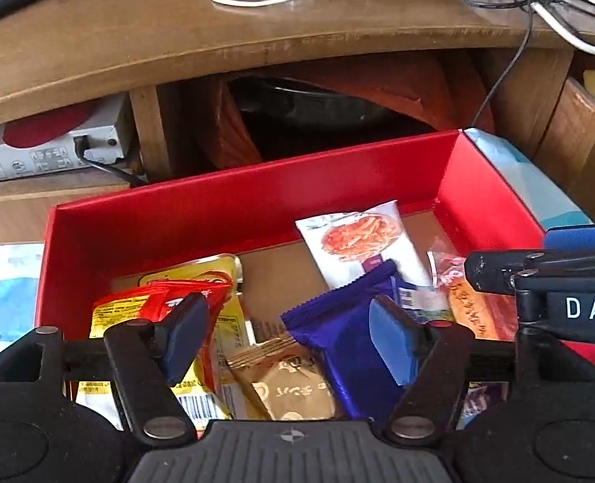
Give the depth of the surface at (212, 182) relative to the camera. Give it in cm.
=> 24.4 cm
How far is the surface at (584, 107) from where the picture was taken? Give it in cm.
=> 34.9 cm
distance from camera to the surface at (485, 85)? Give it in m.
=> 0.481 m
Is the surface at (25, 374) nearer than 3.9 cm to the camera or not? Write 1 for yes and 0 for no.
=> 0
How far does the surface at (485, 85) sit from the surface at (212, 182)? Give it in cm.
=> 41.4 cm
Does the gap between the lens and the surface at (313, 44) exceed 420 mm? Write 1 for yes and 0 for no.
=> 0
